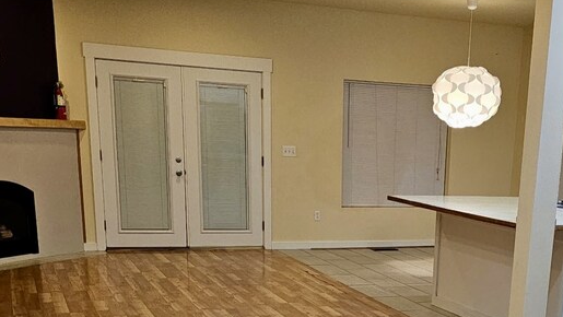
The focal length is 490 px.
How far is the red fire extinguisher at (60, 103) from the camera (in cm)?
471.9
